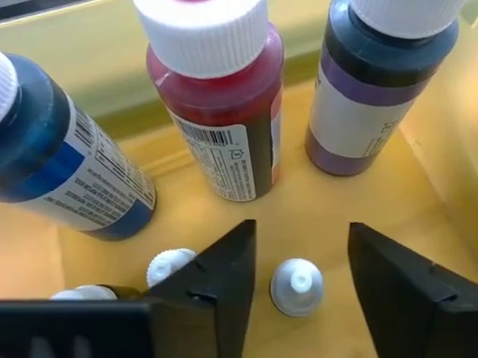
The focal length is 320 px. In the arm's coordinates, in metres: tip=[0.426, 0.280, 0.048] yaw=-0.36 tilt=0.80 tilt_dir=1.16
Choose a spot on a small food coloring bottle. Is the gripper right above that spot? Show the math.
Small food coloring bottle: pixel (215, 49)
Going straight down, the gripper lands at: (299, 258)
Gap right in the image ≈ -0.026 m
Gap up in the image ≈ 0.020 m
Image right, in the arm's axes = (cos(yaw), sin(yaw)) = (cos(-0.36), sin(-0.36)) = (0.936, -0.352)
Image up, in the arm's axes = (-sin(yaw), cos(yaw)) = (0.352, 0.936)
Move = gap right × image right + gap up × image up = -0.026 × (0.936, -0.352) + 0.020 × (0.352, 0.936) = (-0.017, 0.028) m
Target = tip + move = (0.426, 0.280) + (-0.017, 0.028) = (0.409, 0.308) m
Distance to move = √((-0.017)² + 0.028²) = 0.033 m
Lined up (within 0.02 m)? 0.033 ≥ 0.02, so no
